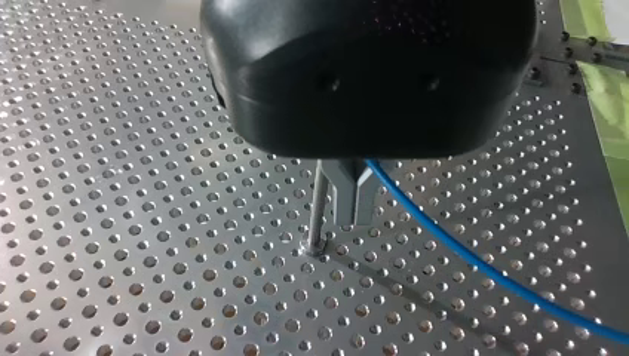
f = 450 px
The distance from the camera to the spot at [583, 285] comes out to 310 millimetres.
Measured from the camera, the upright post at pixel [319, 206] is 275 millimetres away.
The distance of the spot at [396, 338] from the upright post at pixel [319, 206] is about 94 millimetres.
